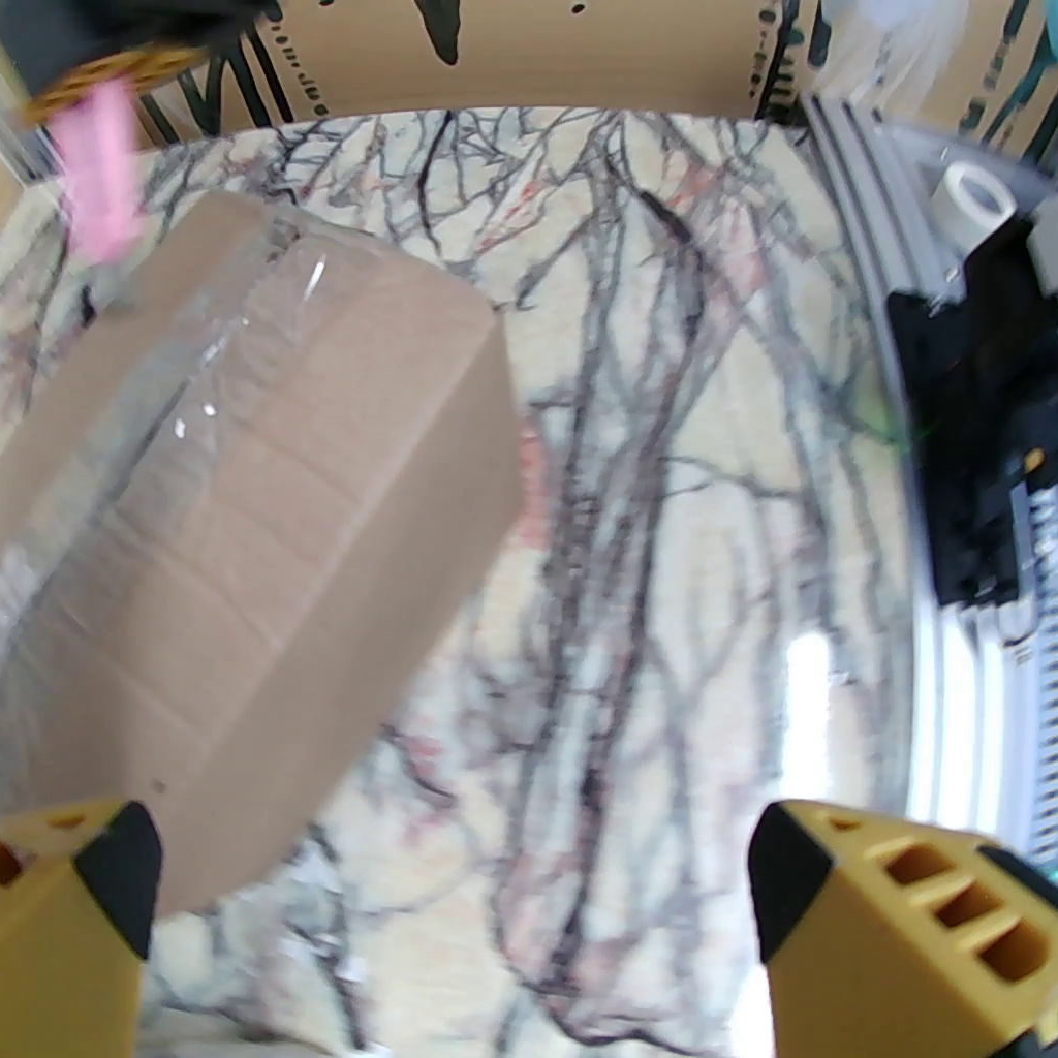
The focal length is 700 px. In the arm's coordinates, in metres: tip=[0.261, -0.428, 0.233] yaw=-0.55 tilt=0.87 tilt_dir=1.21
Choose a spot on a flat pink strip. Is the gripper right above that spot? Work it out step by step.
Flat pink strip: at (101, 169)
Where the gripper would land: (531, 780)
Gap right in the image: about -0.102 m
Gap up in the image: about 0.170 m
Image right, in the arm's axes = (cos(yaw), sin(yaw)) = (cos(-0.55), sin(-0.55)) = (0.853, -0.523)
Image up, in the arm's axes = (-sin(yaw), cos(yaw)) = (0.523, 0.853)
Move = gap right * image right + gap up * image up = -0.102 * (0.853, -0.523) + 0.170 * (0.523, 0.853) = (0.002, 0.198) m
New position = tip + move = (0.261, -0.428) + (0.002, 0.198) = (0.263, -0.230) m
Length of the move = sqrt(0.002^2 + 0.198^2) = 0.198 m
Lined up (within 0.02 m)? 0.198 >= 0.02, so no
